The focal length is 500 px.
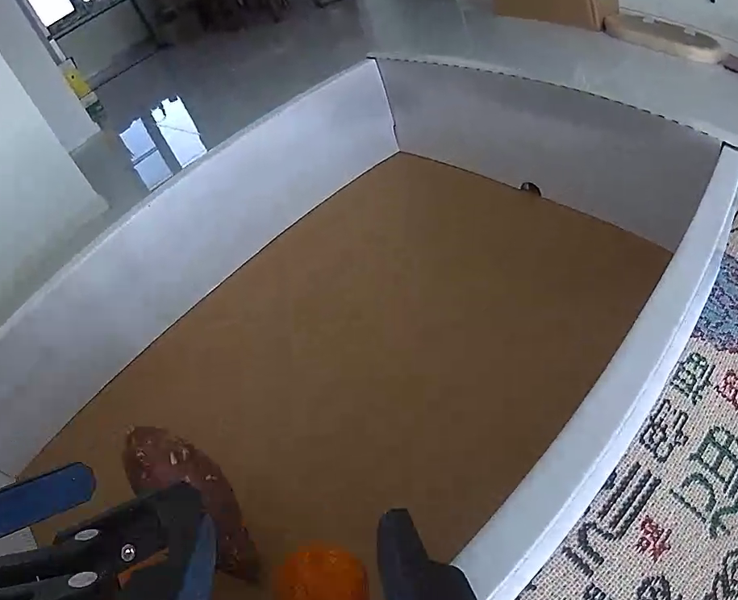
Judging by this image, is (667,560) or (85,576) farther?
(667,560)

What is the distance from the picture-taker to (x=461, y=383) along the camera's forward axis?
10.65 inches

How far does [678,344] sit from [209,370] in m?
0.28

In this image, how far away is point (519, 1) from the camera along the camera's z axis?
7.420ft

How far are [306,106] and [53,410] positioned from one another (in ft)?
0.99

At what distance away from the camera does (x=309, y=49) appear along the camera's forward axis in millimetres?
2657

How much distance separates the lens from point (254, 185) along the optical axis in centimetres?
36.6

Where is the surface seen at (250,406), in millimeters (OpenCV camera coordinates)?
(-71, 64, 289)

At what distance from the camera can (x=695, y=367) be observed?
247 millimetres

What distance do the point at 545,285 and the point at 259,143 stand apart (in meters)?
0.22

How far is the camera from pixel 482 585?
4.43 inches

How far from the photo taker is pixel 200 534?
0.313 ft

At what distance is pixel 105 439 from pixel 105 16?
17.207 feet

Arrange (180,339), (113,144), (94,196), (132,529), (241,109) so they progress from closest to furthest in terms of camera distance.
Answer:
(132,529), (180,339), (94,196), (241,109), (113,144)

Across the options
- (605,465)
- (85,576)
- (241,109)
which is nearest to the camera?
(85,576)

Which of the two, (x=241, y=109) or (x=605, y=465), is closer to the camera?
(x=605, y=465)

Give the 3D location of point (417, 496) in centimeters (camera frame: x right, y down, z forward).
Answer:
(2.6, 9.4, 22.9)

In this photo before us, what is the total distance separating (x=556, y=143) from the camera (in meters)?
0.33

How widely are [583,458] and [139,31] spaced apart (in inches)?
217.01

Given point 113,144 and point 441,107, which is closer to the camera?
point 441,107

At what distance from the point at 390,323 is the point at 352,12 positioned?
3.48 metres

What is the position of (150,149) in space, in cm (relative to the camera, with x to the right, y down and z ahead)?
(-101.6, -77.3, 218.0)

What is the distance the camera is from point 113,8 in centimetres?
391.4
